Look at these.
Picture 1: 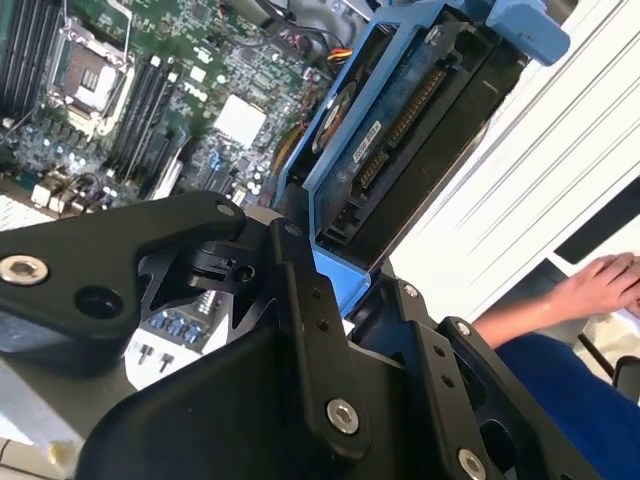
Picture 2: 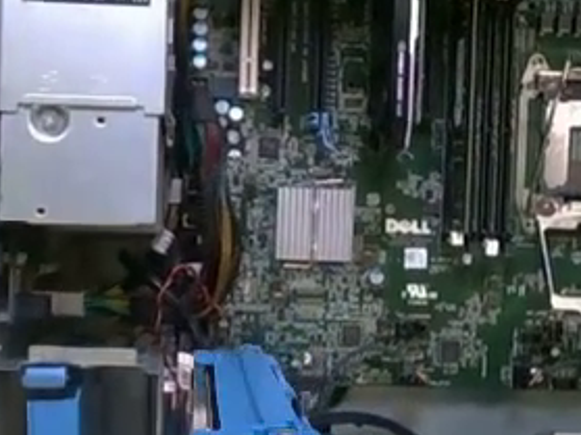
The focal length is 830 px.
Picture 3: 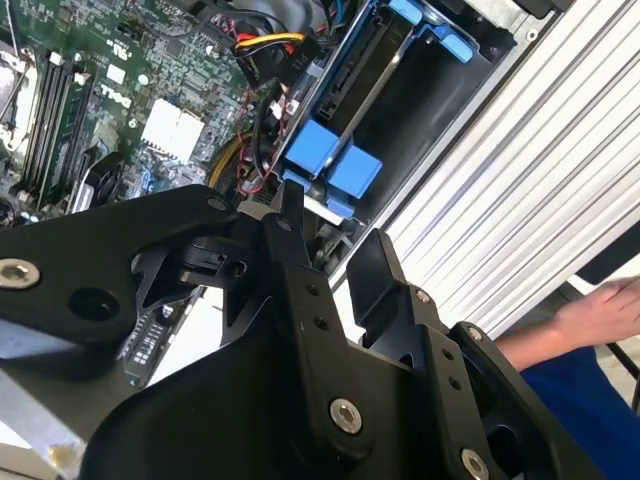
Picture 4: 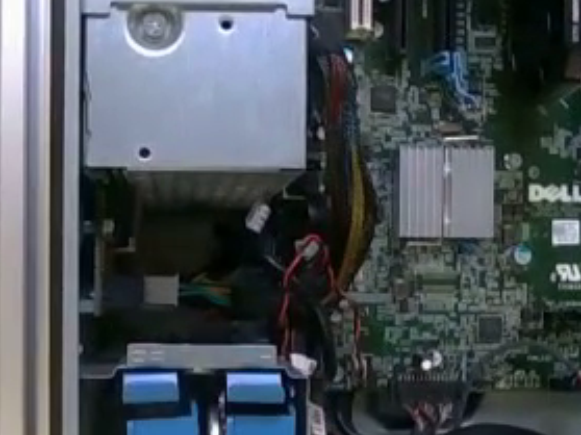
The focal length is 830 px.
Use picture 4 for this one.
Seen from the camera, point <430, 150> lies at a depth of 39.0 centimeters.
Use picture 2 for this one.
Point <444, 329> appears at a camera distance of 49.2 centimeters.
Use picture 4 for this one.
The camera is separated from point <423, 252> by 39.2 centimeters.
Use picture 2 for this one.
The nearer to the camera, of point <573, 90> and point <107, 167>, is point <107, 167>.
